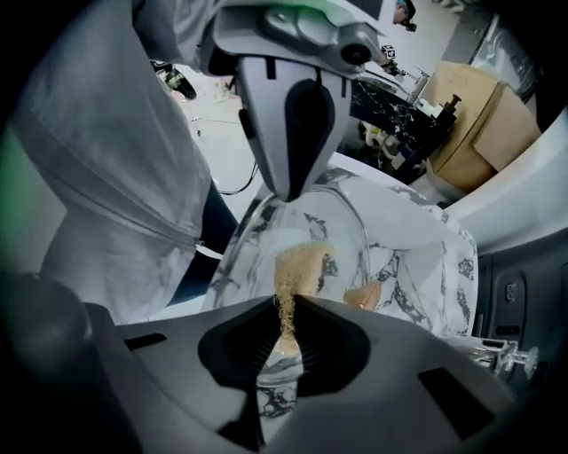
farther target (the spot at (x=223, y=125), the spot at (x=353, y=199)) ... the spot at (x=223, y=125)
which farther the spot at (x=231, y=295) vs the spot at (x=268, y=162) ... the spot at (x=231, y=295)
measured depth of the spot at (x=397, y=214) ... 192 millimetres
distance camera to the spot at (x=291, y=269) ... 109 millimetres
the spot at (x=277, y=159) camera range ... 84 millimetres
